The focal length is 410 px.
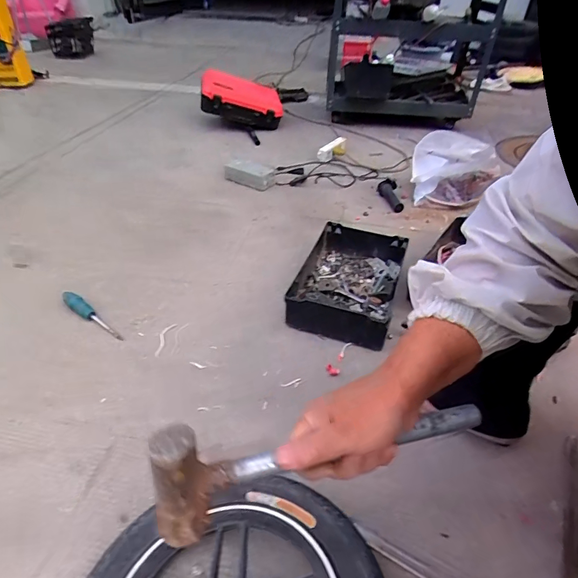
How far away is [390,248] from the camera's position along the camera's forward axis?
102.5 cm

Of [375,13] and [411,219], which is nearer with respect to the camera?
[411,219]

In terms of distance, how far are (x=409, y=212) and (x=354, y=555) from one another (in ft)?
3.276

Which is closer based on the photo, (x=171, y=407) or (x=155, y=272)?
(x=171, y=407)

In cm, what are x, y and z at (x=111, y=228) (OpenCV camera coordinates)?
(-48.1, -16.5, 110.5)

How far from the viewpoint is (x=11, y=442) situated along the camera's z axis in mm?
643

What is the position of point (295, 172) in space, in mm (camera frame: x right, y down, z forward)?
(21, -399, 1395)

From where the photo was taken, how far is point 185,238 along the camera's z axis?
1082mm

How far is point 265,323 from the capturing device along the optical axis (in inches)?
33.71

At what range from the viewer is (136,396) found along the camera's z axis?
0.710 m

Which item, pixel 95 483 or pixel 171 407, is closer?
pixel 95 483

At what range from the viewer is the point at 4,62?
2075mm

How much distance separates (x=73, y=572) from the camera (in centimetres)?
51.2

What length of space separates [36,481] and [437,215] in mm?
1135

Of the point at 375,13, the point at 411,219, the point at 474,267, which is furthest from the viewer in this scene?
the point at 375,13

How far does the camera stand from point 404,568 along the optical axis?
524 mm

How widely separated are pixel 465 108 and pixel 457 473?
5.743ft

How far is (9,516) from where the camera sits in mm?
567

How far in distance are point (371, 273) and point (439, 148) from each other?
57.0 cm

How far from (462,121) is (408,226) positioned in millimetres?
1064

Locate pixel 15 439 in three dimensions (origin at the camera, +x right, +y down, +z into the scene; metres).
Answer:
(-0.437, 0.241, 0.649)

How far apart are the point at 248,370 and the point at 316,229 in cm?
52.4

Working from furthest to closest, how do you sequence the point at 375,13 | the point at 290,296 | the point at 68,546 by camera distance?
1. the point at 375,13
2. the point at 290,296
3. the point at 68,546
